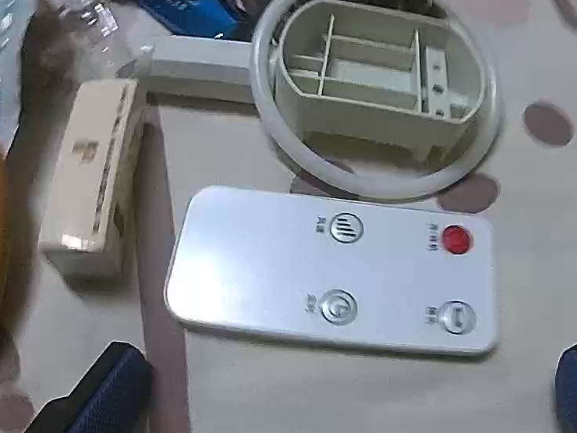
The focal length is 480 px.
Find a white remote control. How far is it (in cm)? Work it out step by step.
Position in the image: (274, 265)
Edges: (174, 254), (496, 290)
Apparent size = √((496 − 174)² + (290 − 254)²) = 324 px
Actual size ≈ 8.5 cm
Depth = focal length × actual size ÷ apparent size = 480 × 8.5 ÷ 324 = 12.6 cm
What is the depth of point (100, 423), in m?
0.081
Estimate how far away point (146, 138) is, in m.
0.140
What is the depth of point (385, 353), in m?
0.117
